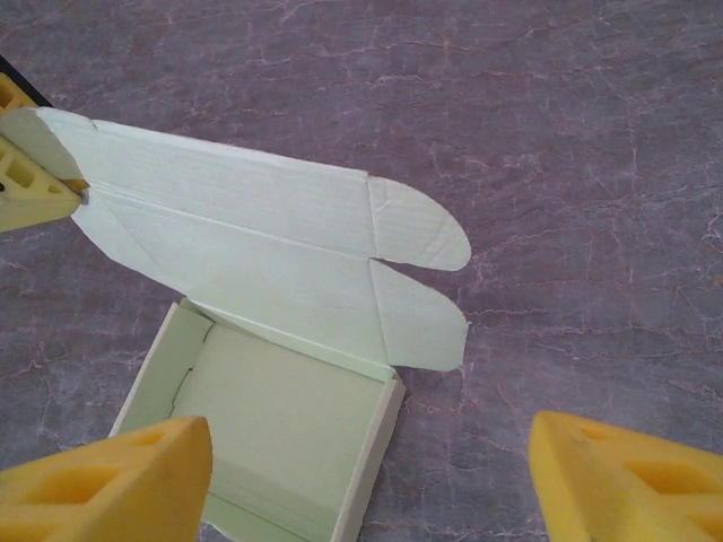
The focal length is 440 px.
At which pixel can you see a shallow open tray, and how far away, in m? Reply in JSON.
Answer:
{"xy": [284, 434], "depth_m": 0.275}

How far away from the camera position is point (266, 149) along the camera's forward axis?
369 millimetres

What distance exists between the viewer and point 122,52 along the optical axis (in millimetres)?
463

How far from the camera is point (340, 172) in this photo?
0.14 metres

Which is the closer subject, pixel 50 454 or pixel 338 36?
pixel 50 454

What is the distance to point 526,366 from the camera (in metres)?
0.26

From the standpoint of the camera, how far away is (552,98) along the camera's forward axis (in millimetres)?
332

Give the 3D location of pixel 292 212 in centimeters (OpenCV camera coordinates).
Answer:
(-2.8, -2.1, 16.8)

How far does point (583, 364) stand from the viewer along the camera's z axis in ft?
0.84

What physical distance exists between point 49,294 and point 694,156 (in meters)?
0.49

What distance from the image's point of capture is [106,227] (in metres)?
0.24

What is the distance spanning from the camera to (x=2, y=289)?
37.1 centimetres

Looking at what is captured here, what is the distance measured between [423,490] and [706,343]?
18.1 centimetres

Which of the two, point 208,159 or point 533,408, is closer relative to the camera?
point 208,159

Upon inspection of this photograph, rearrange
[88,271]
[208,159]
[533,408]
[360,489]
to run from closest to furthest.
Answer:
[208,159] < [360,489] < [533,408] < [88,271]

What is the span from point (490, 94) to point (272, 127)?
0.18 m

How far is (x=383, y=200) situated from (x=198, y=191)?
8.4 cm

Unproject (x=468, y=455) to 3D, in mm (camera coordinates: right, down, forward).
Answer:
(58, 108, 251)
